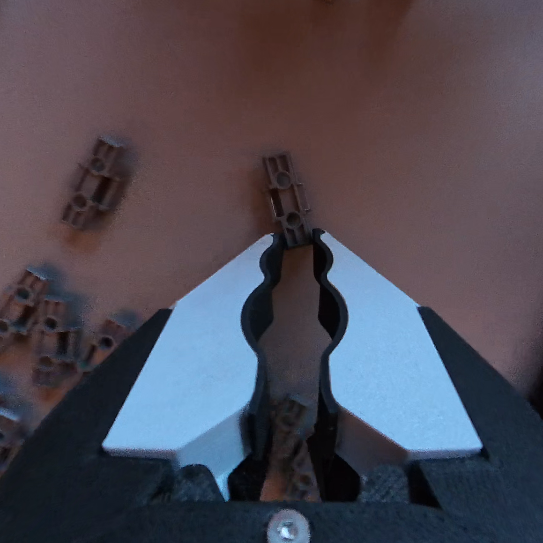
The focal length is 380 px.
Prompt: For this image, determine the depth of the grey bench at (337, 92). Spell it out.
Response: one hundred fifty millimetres

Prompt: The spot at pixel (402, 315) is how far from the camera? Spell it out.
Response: ninety millimetres

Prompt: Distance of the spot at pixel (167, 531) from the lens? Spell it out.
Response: fifty-two millimetres

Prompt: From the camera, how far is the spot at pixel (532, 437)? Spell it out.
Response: sixty-two millimetres

